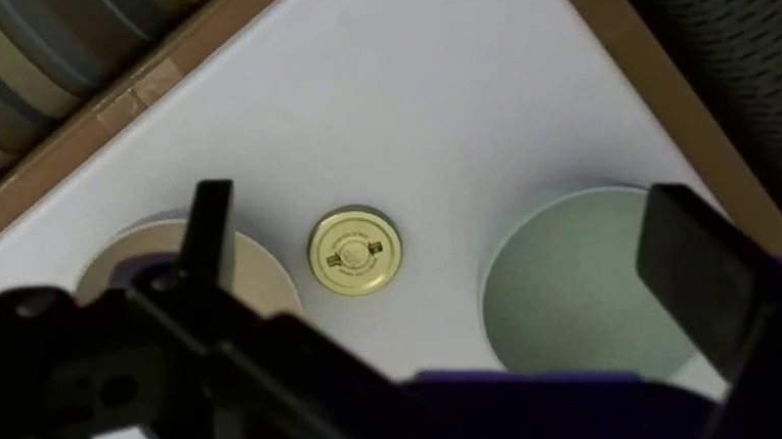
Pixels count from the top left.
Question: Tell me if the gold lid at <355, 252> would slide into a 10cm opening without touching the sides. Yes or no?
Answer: Yes

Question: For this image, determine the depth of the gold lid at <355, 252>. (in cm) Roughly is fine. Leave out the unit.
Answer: 54

